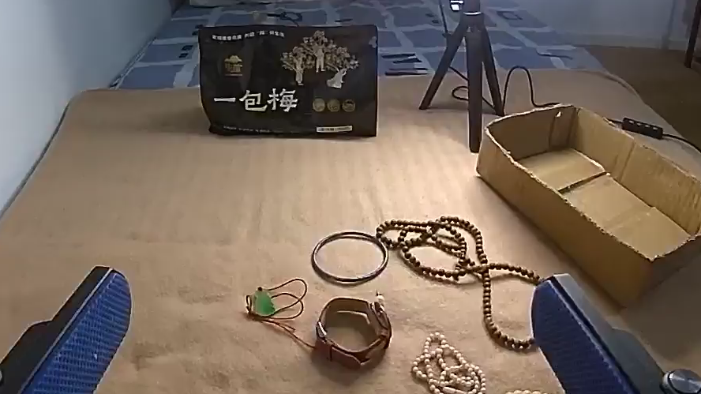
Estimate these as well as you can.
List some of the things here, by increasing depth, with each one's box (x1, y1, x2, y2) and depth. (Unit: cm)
- brown leather watch: [314, 295, 392, 370]; 36.7 cm
- brown bead necklace: [377, 216, 542, 351]; 45.8 cm
- black snack bag: [197, 22, 377, 137]; 62.4 cm

